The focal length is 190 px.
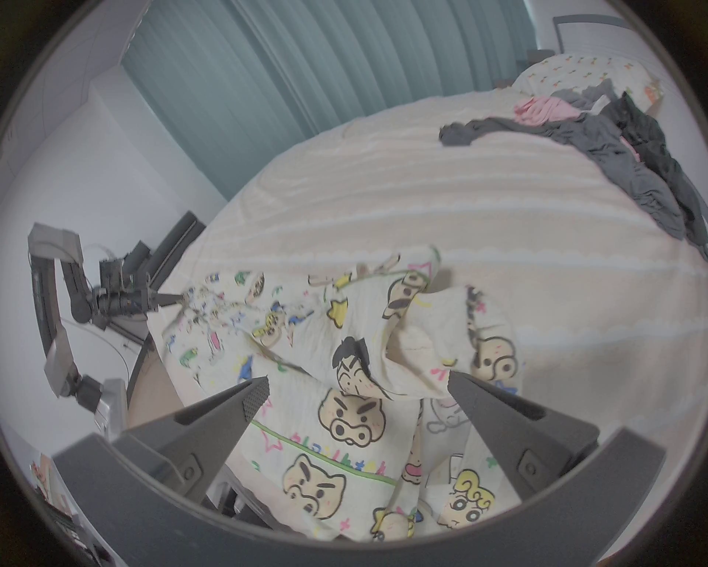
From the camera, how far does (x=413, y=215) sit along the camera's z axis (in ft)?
0.750

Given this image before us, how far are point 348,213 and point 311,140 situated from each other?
1.176m

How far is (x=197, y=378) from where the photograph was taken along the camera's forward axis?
0.641ft

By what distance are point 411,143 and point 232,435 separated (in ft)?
1.705

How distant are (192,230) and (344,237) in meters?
2.495

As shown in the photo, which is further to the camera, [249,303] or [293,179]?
[293,179]

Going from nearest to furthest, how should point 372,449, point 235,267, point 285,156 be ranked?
point 372,449 → point 235,267 → point 285,156

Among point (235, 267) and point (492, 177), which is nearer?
point (492, 177)

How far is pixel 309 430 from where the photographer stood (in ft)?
0.388

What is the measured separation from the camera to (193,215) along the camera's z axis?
178.7 cm

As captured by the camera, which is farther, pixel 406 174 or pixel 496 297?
pixel 406 174

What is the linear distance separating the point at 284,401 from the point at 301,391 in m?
0.017

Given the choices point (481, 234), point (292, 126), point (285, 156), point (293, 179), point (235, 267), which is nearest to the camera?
point (481, 234)

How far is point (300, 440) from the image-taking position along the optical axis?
115mm

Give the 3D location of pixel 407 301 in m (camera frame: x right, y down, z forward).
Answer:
(0.035, 0.011, 0.122)

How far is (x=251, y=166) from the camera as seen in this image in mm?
1663

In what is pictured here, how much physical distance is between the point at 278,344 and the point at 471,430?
173mm

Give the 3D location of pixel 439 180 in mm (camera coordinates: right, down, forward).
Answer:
(128, -153, 249)

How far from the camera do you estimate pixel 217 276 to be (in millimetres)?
357

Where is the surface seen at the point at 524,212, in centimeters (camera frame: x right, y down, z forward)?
(19.1, -8.0, 16.1)

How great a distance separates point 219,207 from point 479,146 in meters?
2.761

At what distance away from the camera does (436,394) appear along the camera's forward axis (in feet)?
0.329

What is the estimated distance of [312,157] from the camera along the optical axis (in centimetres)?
65.9
